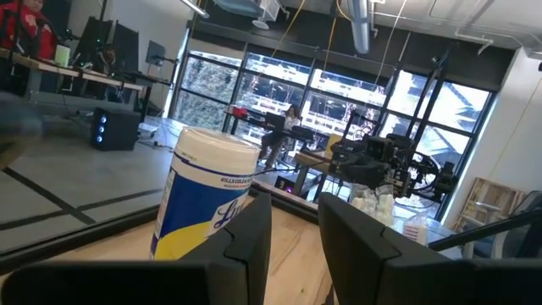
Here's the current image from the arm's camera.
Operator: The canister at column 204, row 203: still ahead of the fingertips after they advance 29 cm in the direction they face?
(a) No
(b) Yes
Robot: a
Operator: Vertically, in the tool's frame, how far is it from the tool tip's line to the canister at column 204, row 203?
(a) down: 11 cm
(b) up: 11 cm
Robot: a
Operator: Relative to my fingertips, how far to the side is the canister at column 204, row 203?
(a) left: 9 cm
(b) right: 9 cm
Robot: a
